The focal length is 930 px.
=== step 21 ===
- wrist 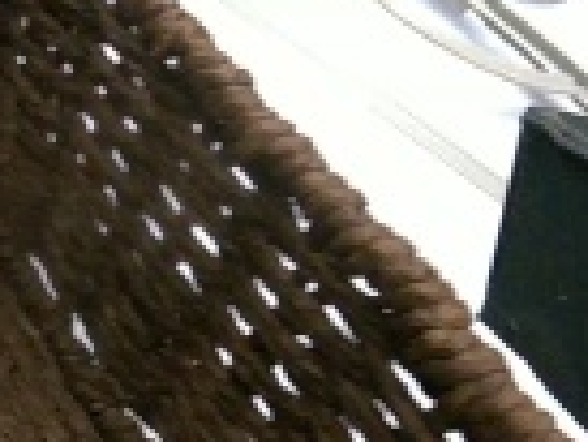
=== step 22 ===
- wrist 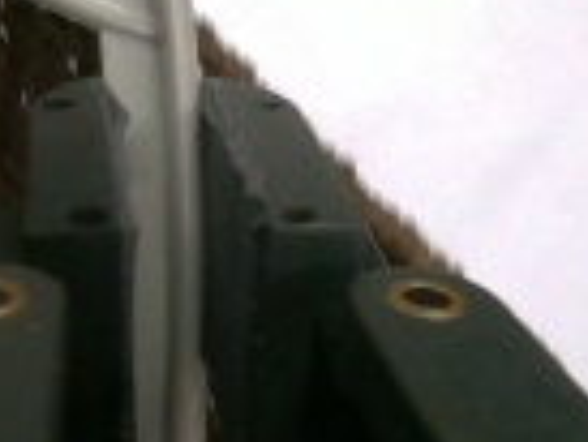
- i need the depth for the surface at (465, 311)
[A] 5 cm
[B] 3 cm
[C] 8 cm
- [C] 8 cm
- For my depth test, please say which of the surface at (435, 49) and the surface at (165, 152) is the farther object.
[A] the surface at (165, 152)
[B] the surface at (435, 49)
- [B] the surface at (435, 49)
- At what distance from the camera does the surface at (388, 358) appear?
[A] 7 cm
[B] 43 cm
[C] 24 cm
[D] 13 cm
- [A] 7 cm
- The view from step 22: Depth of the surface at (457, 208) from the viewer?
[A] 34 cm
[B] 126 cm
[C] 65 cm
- [A] 34 cm
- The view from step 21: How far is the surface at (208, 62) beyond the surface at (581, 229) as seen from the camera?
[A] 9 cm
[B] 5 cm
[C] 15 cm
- [B] 5 cm
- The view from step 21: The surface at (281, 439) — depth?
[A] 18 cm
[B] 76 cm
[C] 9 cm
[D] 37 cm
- [A] 18 cm
